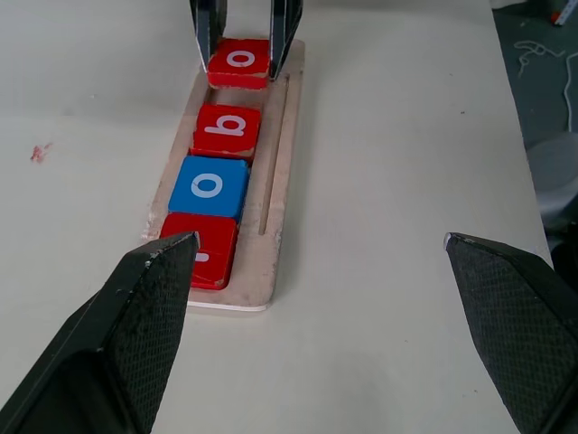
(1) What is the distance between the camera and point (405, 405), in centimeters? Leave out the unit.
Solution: 13.1
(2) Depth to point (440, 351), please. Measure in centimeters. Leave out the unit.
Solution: 14.0
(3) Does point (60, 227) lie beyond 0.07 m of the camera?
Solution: yes
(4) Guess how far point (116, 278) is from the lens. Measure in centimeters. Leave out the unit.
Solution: 6.9
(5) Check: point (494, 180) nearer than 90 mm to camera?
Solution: no
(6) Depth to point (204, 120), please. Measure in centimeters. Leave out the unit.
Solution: 17.3
